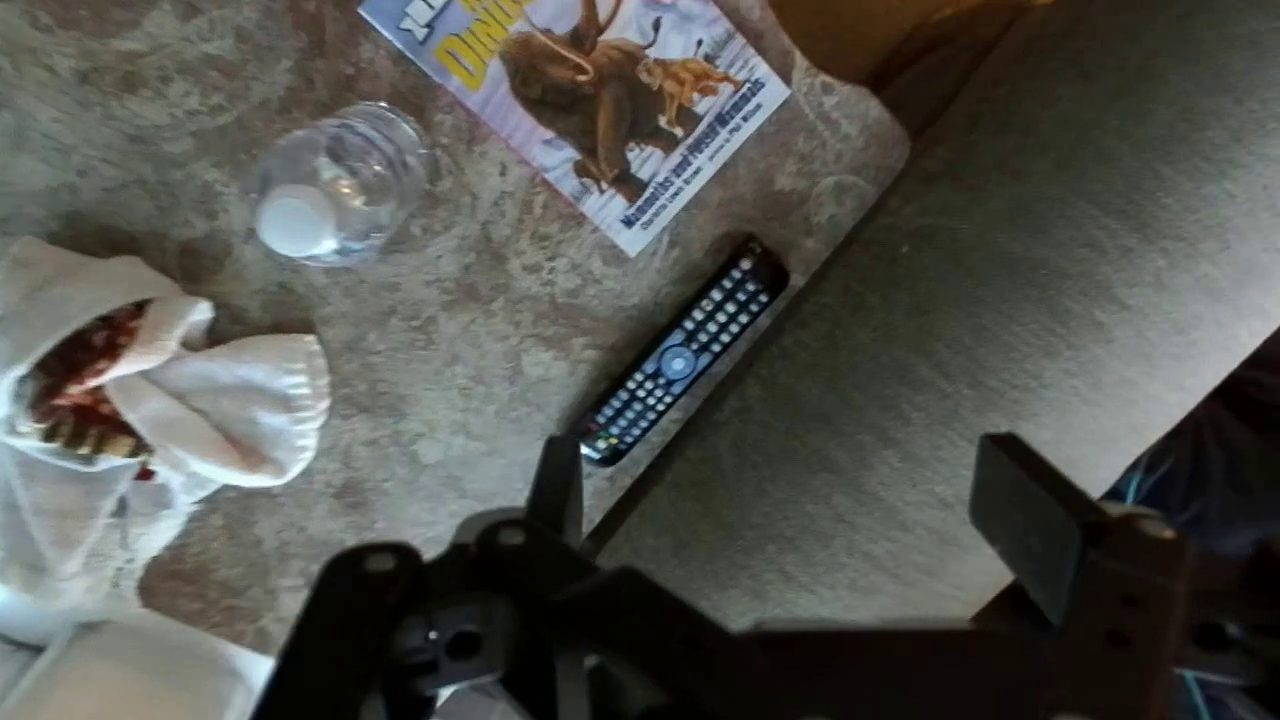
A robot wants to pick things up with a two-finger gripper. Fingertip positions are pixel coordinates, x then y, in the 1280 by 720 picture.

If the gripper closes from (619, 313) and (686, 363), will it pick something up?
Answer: No

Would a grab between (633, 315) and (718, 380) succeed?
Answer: Yes

